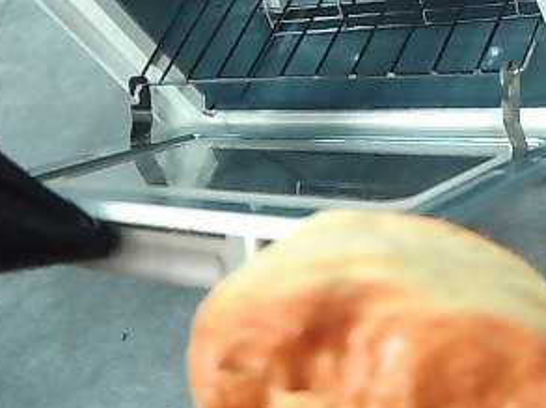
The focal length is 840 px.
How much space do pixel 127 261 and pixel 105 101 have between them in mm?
380

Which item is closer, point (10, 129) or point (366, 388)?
point (366, 388)

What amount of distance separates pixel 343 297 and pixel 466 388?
0.015 meters

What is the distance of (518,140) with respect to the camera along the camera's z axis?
39.3cm

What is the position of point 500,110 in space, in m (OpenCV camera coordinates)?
(0.111, -0.046, 0.406)

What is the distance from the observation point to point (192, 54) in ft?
1.809

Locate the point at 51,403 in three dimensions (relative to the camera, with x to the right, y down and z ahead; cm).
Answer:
(-13.7, 12.6, 54.4)

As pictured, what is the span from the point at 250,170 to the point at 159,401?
163 mm

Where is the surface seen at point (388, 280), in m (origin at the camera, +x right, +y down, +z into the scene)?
(0.012, 0.008, 0.086)

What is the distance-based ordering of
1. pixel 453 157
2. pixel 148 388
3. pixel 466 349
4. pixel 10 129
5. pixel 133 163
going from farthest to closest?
pixel 10 129 > pixel 133 163 > pixel 148 388 > pixel 453 157 > pixel 466 349

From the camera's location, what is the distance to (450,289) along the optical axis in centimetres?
8.5

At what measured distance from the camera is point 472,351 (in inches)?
3.08

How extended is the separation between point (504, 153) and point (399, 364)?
1.145 ft

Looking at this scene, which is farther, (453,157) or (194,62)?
(194,62)

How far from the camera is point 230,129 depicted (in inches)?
21.74

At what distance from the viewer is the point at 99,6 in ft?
1.610

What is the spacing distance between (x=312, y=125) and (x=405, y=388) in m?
0.430

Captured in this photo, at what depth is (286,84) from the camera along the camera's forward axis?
0.551 metres

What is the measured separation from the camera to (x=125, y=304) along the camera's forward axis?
0.562m

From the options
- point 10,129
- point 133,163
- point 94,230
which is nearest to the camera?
point 94,230

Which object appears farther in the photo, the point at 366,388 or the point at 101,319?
the point at 101,319

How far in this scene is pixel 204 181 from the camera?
585 millimetres

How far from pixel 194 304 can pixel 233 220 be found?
21.0 centimetres
